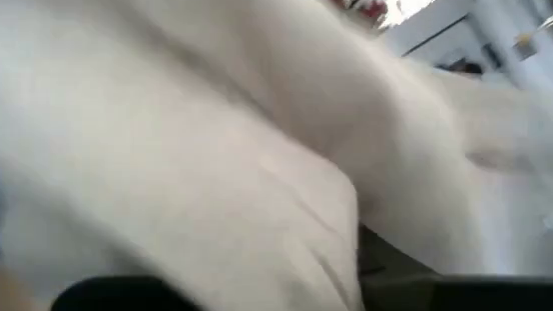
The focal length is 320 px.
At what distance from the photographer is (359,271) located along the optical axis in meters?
0.061

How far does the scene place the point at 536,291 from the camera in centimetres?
3.5

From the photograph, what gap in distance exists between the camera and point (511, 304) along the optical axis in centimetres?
3.5

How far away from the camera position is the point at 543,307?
35 mm

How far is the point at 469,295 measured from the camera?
35mm

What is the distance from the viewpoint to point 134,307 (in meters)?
0.035
